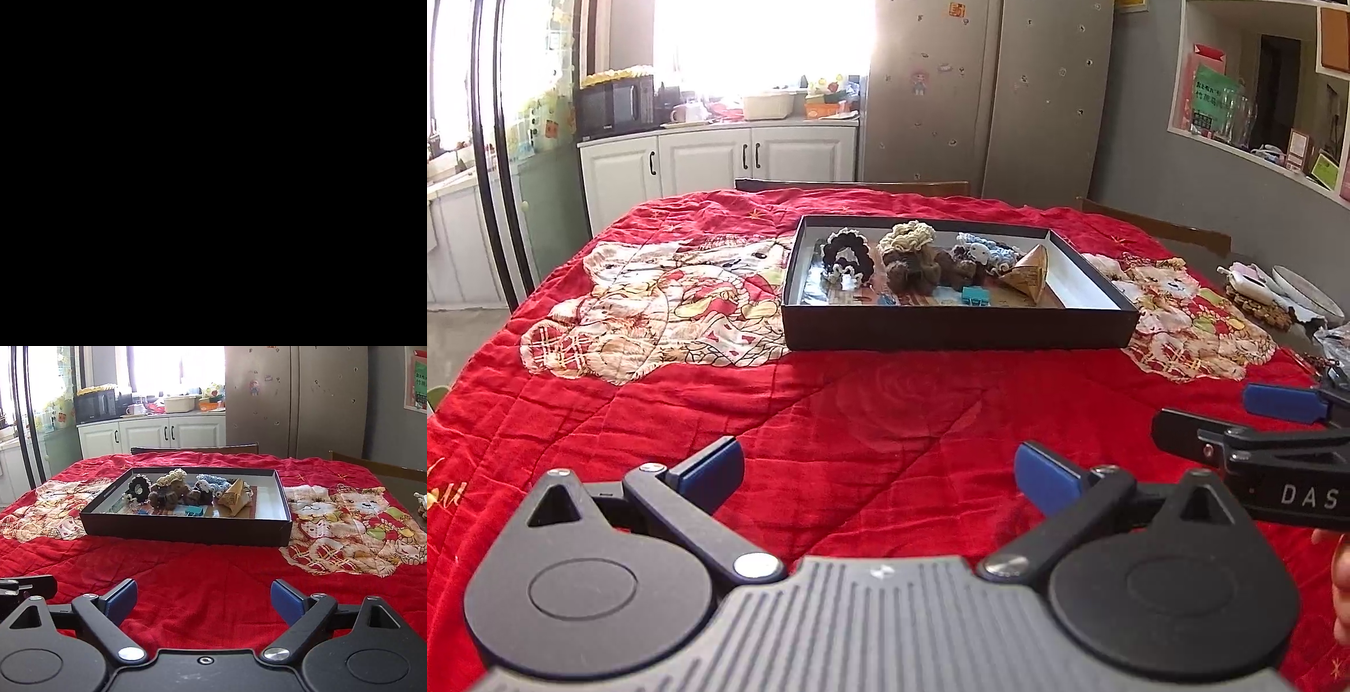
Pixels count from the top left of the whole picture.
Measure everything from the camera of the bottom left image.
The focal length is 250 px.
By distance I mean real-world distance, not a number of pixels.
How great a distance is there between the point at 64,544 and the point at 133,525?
125 mm

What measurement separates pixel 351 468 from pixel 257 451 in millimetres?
307

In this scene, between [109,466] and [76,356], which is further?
[76,356]

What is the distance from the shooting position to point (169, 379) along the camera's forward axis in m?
2.058

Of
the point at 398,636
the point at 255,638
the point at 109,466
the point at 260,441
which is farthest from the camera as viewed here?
the point at 260,441

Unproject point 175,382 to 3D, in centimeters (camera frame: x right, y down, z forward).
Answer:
(-34.6, -129.0, 205.9)

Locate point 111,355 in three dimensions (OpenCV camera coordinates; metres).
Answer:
(-0.977, -1.610, 1.875)

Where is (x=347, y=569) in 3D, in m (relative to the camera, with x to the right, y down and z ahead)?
(0.171, 0.064, 0.278)

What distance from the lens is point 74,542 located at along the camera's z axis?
0.346 m

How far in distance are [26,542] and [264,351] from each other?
145.2 cm

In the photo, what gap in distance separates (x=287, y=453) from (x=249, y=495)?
115.4cm

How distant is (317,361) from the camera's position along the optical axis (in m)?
1.149

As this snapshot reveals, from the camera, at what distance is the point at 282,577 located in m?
0.278

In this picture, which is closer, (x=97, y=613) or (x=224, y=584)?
(x=97, y=613)

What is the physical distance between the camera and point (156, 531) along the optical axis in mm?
344

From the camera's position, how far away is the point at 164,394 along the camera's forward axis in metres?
1.991

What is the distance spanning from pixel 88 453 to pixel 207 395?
120.0cm

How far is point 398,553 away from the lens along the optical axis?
295 mm

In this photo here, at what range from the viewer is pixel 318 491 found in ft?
1.556

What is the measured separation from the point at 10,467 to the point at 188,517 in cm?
277.5

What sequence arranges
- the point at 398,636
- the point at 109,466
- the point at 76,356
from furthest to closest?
1. the point at 76,356
2. the point at 109,466
3. the point at 398,636

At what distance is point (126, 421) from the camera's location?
1.840m
